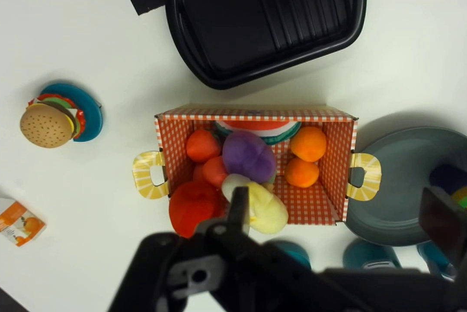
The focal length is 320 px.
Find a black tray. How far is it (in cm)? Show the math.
Location: (242, 39)
Endpoints: (175, 44), (349, 44)
Size in pixels = 349 - 175 = 174 px
Real size ≈ 23.5 cm
Depth = focal length * real size / size in pixels = 320 * 23.5 / 174 = 43.2 cm
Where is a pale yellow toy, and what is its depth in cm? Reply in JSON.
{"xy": [267, 208], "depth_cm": 41.5}
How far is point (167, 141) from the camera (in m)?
0.43
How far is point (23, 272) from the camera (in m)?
0.70
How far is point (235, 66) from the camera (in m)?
0.46
